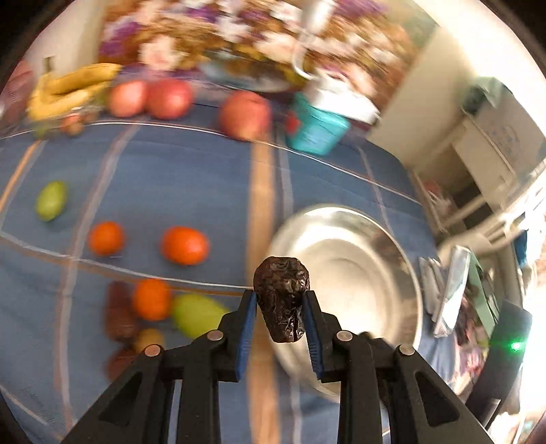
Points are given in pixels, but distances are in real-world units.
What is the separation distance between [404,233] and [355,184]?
0.14 m

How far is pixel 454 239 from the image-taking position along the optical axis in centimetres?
35.6

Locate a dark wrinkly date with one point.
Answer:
[281, 299]

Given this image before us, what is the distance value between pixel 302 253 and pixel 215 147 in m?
0.19

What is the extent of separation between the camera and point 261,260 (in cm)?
22.0

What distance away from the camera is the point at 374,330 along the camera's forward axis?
0.761ft

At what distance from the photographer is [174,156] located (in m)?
0.23

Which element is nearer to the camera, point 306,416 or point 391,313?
point 306,416

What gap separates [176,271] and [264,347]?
4.33 inches

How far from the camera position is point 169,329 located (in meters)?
0.16

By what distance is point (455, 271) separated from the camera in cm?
26.1

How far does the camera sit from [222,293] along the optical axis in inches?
7.51

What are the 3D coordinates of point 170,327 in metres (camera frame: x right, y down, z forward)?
(-0.094, 0.077, 0.158)

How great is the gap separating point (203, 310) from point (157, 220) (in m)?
0.11

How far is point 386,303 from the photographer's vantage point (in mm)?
258

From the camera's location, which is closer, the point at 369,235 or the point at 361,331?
the point at 361,331

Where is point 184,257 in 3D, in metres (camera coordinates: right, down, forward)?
(-0.078, 0.015, 0.167)

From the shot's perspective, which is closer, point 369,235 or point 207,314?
point 207,314
